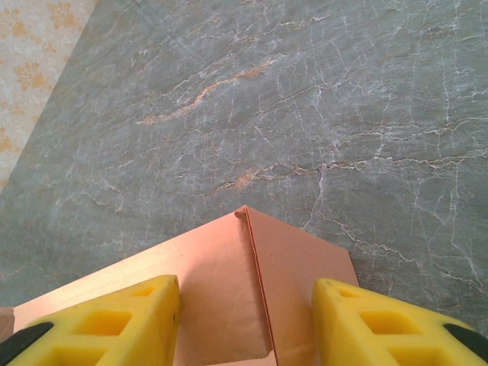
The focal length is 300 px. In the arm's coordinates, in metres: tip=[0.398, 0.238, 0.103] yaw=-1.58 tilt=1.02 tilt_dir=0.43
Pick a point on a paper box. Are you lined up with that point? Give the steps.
Paper box: pixel (246, 267)
Going straight down, the gripper lands at: (248, 292)
Gap right in the picture ≈ 0.008 m
Gap up in the picture ≈ 0.005 m
Picture right, in the arm's axes = (cos(yaw), sin(yaw)) = (cos(-1.58), sin(-1.58)) = (-0.009, -1.000)
Picture up, in the arm's axes = (-sin(yaw), cos(yaw)) = (1.000, -0.009)
Move = gap right × picture right + gap up × picture up = 0.008 × (-0.009, -1.000) + 0.005 × (1.000, -0.009) = (0.005, -0.008) m
Goal = tip + move = (0.398, 0.238) + (0.005, -0.008) = (0.403, 0.230) m
Length of the move = √(0.005² + (-0.008)²) = 0.009 m
Lined up (within 0.02 m)? 0.009 < 0.02, so yes
